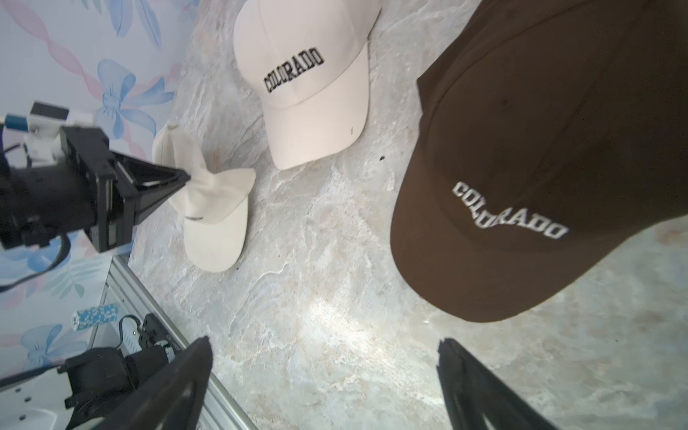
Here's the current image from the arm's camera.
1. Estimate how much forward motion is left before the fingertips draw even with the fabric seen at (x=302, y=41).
Approximately 0.257 metres.
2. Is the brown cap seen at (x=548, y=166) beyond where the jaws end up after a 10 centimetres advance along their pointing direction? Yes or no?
No.
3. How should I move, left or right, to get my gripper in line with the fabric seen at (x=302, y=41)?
Left.
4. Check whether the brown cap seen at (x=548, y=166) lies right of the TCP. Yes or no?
Yes.
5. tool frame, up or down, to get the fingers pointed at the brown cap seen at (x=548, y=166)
Up.
